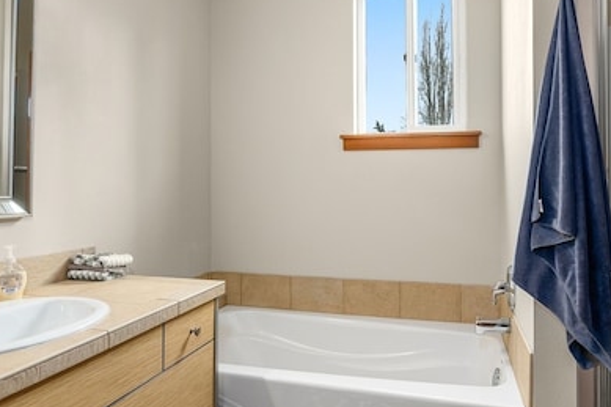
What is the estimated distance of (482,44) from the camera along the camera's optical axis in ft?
7.66

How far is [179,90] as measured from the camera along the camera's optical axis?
252 centimetres

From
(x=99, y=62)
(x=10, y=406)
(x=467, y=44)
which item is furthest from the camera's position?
(x=467, y=44)

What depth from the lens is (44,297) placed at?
1554mm

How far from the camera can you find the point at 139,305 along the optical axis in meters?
1.49

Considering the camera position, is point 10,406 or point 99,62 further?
point 99,62

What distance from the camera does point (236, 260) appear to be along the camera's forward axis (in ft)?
9.17

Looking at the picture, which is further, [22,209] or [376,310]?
[376,310]

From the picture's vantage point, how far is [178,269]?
2517 millimetres

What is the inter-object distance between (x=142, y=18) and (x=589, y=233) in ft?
6.39

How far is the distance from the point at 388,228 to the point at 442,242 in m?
0.27

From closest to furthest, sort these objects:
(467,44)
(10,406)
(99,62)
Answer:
(10,406) → (99,62) → (467,44)

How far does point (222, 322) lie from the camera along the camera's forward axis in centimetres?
258

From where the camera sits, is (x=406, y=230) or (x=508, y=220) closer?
(x=508, y=220)

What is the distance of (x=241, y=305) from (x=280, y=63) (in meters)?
1.32

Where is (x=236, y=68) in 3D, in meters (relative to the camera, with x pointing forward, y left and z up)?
(2.76, 0.38, 0.74)

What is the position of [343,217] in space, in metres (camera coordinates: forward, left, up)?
(2.59, -0.19, -0.07)

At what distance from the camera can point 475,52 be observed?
7.71 ft

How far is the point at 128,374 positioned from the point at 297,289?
140cm

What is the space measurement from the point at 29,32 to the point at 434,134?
170 centimetres

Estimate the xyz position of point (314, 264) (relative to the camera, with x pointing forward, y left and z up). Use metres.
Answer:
(2.65, -0.05, -0.32)

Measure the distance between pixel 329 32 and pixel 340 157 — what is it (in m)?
0.65

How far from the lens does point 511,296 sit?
2.01 metres
